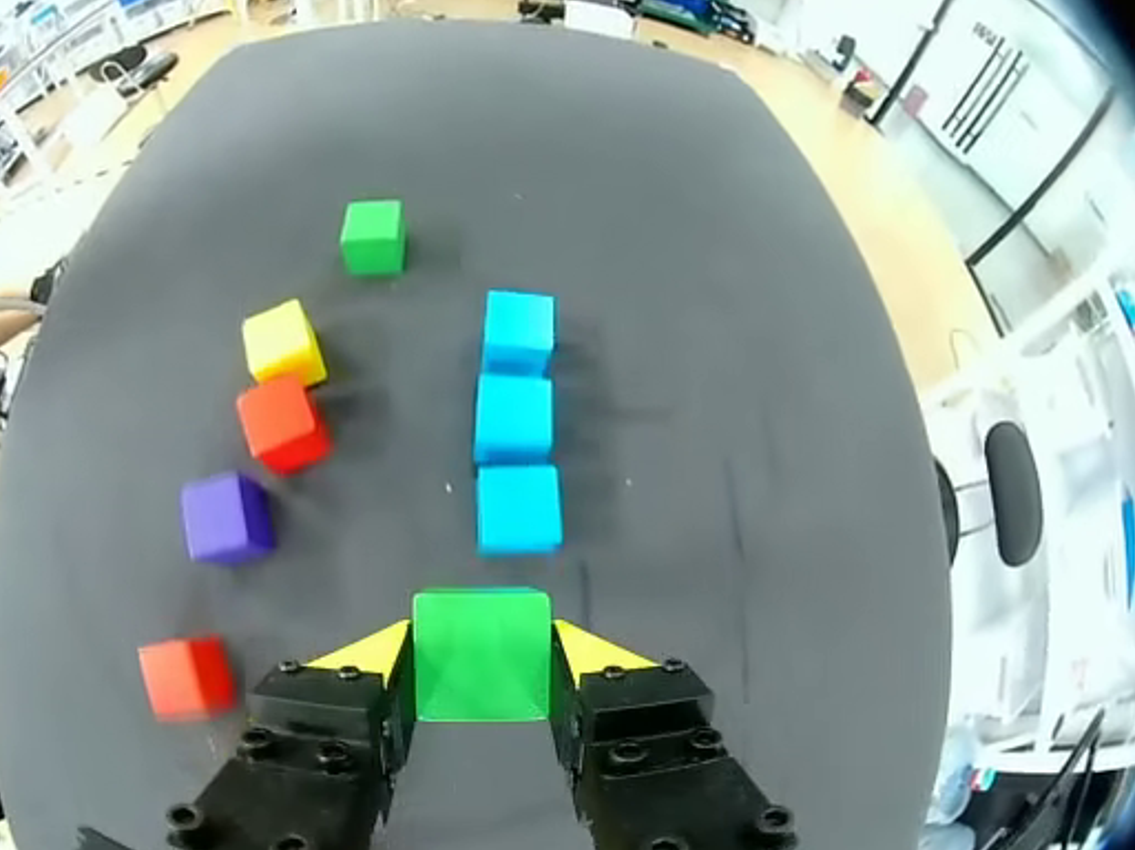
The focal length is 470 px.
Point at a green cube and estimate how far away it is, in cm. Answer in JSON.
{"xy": [481, 645], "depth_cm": 9.6}
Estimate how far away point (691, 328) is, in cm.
24.5
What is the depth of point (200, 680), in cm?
14.2
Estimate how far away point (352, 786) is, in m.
0.052
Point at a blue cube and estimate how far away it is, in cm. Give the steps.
Location: (516, 317)
Endpoints: (484, 331), (555, 335)
Size in the image = √((555 − 484)² + (335 − 331)²) = 71 px
Real size ≈ 3.1 cm
Distance from the camera = focal length × real size ÷ size in the image = 470 × 3.1 ÷ 71 = 20.5 cm
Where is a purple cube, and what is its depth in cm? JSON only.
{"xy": [226, 508], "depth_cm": 16.3}
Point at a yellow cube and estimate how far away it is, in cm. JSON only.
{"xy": [279, 341], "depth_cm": 18.8}
